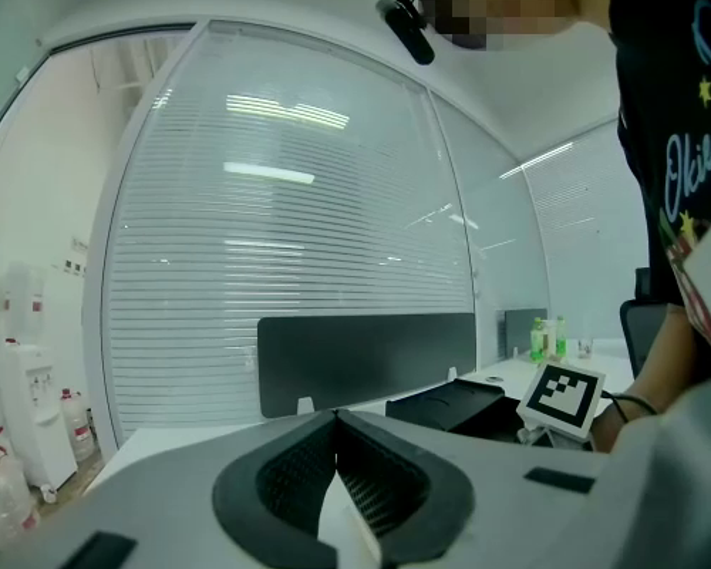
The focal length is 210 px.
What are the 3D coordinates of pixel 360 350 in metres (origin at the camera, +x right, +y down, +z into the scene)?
(0.015, 0.173, 0.545)

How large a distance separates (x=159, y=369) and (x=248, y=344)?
8.32 inches

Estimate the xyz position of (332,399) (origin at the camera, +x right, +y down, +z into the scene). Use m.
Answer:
(-0.054, 0.286, 0.486)

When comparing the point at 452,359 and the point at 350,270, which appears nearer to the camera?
the point at 350,270

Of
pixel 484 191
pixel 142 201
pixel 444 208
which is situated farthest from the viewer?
pixel 484 191

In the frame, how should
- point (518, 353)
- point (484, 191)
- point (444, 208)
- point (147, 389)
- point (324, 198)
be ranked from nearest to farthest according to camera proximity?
1. point (147, 389)
2. point (324, 198)
3. point (444, 208)
4. point (518, 353)
5. point (484, 191)

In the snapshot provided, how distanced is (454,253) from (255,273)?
0.763m

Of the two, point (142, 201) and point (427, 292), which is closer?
point (142, 201)

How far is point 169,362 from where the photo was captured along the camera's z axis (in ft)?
1.133

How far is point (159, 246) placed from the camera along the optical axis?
0.374 meters

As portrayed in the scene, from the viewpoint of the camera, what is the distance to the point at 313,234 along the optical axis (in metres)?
0.578

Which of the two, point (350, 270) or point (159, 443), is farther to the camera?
point (350, 270)

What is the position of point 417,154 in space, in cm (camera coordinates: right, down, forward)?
(28.1, -57.8, 88.2)

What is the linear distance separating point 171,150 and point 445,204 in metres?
1.002

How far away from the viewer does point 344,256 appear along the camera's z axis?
0.616m

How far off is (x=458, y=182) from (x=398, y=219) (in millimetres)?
509

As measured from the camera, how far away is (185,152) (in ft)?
1.403

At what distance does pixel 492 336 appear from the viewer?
36.78 inches

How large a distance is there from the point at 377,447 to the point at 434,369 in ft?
2.269

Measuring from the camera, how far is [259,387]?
16.17 inches

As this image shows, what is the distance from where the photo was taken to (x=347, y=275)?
0.611 metres

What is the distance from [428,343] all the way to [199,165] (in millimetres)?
849

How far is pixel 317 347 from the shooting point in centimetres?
48.9
